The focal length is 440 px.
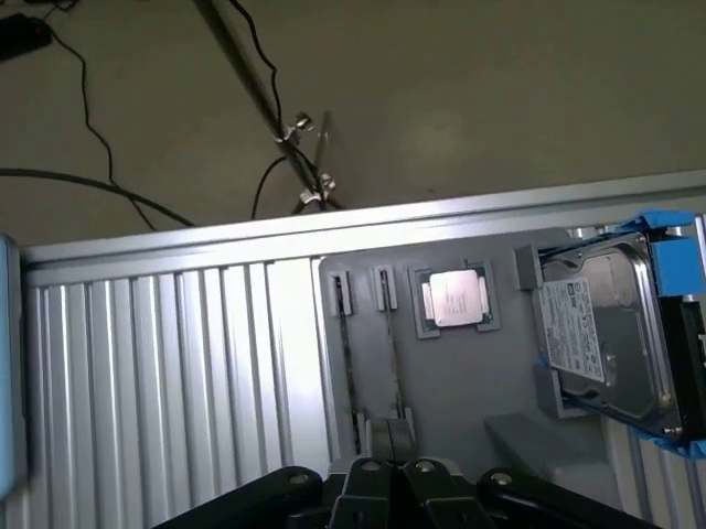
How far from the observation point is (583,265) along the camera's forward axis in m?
0.26

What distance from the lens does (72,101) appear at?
1248 millimetres

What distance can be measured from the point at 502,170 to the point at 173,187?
90.7 centimetres

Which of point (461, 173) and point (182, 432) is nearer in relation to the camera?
point (182, 432)

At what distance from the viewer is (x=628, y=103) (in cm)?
119.7

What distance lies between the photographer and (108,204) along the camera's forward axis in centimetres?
120.3

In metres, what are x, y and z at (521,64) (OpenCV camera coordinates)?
(0.484, -0.588, 1.233)

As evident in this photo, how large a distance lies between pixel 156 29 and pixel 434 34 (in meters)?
0.82

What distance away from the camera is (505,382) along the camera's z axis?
0.34 meters

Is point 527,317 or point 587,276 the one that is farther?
point 527,317

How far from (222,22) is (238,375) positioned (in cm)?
27.9

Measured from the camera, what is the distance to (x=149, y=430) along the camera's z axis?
356 mm

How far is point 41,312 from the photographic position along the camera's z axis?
36.9cm

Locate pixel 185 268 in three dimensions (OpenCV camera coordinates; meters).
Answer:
(-0.141, -0.001, 0.368)

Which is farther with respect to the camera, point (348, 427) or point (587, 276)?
point (348, 427)

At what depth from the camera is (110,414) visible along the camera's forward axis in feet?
1.18

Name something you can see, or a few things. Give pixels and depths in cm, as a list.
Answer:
- ribbed metal counter (167, 365): 36.1 cm
- grey tray (463, 386): 34.3 cm
- hard drive (601, 332): 24.3 cm
- processor chip (455, 299): 33.7 cm
- ram (394, 364): 34.5 cm

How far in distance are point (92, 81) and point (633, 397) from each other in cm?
150.4
